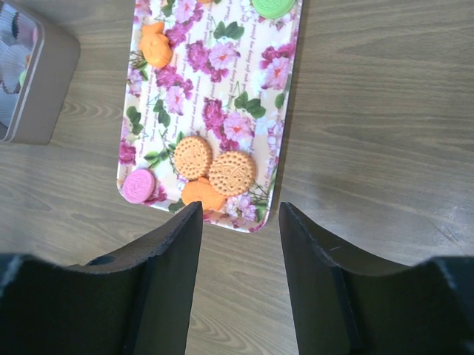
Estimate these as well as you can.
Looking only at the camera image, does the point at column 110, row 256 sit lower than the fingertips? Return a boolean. true
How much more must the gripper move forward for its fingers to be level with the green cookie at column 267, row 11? 0.224 m
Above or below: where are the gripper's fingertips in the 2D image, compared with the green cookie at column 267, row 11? below
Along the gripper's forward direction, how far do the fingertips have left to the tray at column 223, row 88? 0.192 m
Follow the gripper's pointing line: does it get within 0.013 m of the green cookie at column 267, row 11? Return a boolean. false
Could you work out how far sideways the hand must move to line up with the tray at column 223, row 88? 0.017 m left
